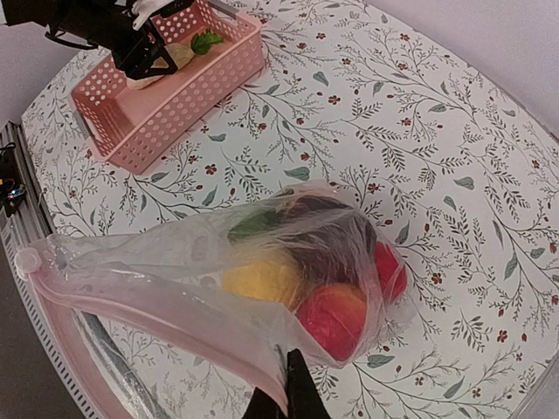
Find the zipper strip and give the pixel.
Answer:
(132, 305)

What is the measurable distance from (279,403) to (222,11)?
0.503 meters

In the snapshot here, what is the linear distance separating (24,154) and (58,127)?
0.126 metres

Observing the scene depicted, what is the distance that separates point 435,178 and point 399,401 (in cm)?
28.4

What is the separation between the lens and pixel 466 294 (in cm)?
30.5

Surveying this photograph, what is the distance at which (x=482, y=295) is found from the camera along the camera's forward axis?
0.988 feet

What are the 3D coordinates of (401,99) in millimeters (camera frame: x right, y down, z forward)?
(175, -158, 390)

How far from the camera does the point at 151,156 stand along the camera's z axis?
0.403m

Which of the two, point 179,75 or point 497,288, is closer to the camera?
point 497,288

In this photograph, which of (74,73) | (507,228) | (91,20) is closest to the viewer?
(91,20)

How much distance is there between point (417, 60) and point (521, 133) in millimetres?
204

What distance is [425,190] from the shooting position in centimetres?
34.9

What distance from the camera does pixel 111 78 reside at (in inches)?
17.32

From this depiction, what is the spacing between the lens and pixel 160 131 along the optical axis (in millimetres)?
379

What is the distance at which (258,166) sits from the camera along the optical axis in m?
0.391

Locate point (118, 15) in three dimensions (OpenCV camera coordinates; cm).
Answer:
(-21.6, -25.6, 29.8)

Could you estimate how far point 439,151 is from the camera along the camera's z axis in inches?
14.18

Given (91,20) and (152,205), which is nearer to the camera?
(91,20)
